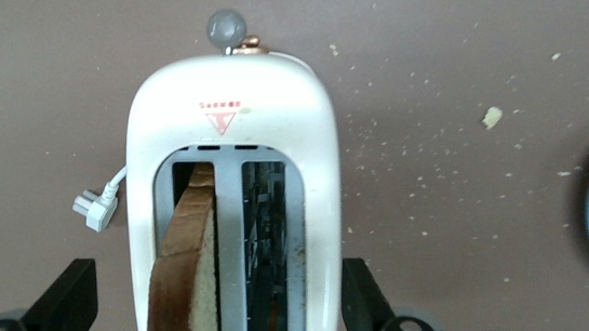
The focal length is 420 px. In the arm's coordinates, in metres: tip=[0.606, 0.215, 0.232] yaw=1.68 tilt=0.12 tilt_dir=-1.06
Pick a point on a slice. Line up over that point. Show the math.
Slice: pixel (185, 279)
Going straight down, the gripper lands at: (245, 195)
Offset right in the picture ~ -0.020 m
Offset up in the picture ~ -0.017 m
Picture right, in the arm's axes = (cos(yaw), sin(yaw)) = (cos(1.68), sin(1.68)) = (-0.109, 0.994)
Picture up, in the arm's axes = (-sin(yaw), cos(yaw)) = (-0.994, -0.109)
Move = offset right * picture right + offset up * picture up = -0.020 * (-0.109, 0.994) + (-0.017) * (-0.994, -0.109) = (0.019, -0.018) m
Goal = tip + move = (0.606, 0.215) + (0.019, -0.018) = (0.625, 0.197) m
Length of the move = sqrt(0.019**2 + (-0.018)**2) = 0.026 m
Lined up to begin with (within 0.02 m)? 0.026 >= 0.02, so no
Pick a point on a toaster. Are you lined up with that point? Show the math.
Toaster: pixel (233, 105)
Going straight down, the gripper lands at: (245, 195)
Offset right in the picture ~ -0.005 m
Offset up in the picture ~ 0.055 m
Picture right, in the arm's axes = (cos(yaw), sin(yaw)) = (cos(1.68), sin(1.68)) = (-0.109, 0.994)
Picture up, in the arm's axes = (-sin(yaw), cos(yaw)) = (-0.994, -0.109)
Move = offset right * picture right + offset up * picture up = -0.005 * (-0.109, 0.994) + 0.055 * (-0.994, -0.109) = (-0.054, -0.011) m
Goal = tip + move = (0.606, 0.215) + (-0.054, -0.011) = (0.552, 0.204) m
Length of the move = sqrt((-0.054)**2 + (-0.011)**2) = 0.055 m
Lined up (within 0.02 m)? 0.055 >= 0.02, so no
